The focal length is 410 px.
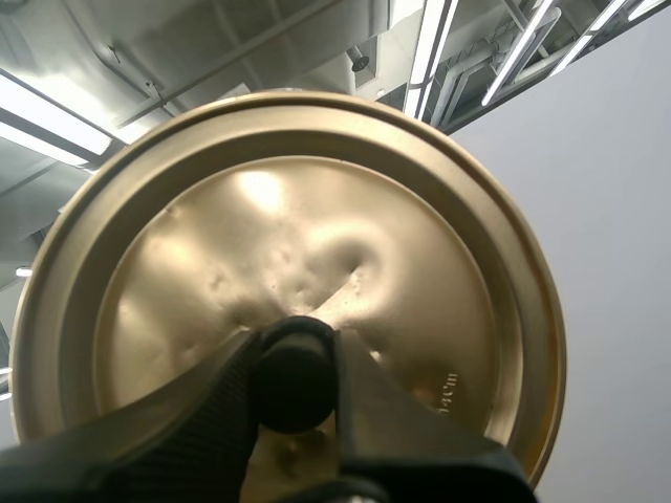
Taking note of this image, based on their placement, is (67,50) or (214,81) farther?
(214,81)

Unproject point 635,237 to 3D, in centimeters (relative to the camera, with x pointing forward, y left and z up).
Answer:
(49.9, -36.3, 1.4)

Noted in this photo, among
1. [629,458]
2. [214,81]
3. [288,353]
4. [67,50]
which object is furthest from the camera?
[214,81]

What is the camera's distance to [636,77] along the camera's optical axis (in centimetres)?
52.9

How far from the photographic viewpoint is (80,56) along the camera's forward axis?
1.84 metres

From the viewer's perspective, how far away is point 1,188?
250.5 centimetres

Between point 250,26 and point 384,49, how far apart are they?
124.9cm

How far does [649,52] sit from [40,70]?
228.1 centimetres

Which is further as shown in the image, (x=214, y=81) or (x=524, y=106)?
(x=214, y=81)

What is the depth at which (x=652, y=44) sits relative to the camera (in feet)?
1.74

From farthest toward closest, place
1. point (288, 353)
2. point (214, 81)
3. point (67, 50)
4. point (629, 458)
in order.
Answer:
point (214, 81) → point (67, 50) → point (629, 458) → point (288, 353)

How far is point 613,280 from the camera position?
50.2 centimetres

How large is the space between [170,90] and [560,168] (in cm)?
219.7

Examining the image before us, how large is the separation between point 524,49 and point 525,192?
312.0cm

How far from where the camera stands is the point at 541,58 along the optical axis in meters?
3.52

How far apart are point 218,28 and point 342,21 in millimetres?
671

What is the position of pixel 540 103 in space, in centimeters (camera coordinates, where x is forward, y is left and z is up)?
(56.9, -27.9, 20.5)

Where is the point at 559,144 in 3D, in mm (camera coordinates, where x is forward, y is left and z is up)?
(549, -294, 142)

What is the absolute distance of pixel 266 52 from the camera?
87.73 inches

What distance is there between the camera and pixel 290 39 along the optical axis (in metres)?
2.20

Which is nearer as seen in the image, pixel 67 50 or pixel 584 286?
pixel 584 286

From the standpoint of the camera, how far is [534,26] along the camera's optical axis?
2832 mm

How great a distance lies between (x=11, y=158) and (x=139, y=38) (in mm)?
1199
